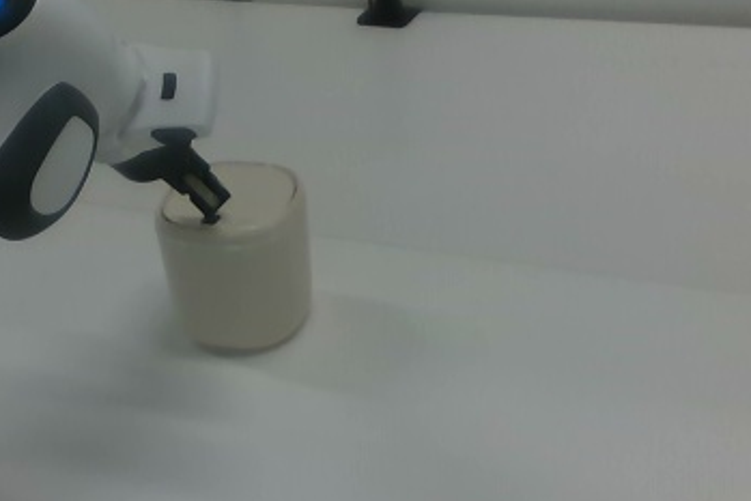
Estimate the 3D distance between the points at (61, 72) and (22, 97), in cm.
3.4
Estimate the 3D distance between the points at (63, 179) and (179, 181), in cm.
17.3
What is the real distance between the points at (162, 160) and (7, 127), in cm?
18.4
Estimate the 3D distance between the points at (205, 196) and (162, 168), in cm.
4.9
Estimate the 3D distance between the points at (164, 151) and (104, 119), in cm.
8.5
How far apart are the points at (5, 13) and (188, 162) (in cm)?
24.0
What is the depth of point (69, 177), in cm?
89.0
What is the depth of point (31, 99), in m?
0.86
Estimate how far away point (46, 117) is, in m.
0.86
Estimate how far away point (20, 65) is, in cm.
84.9
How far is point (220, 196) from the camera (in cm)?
104.8
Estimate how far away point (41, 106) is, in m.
0.86
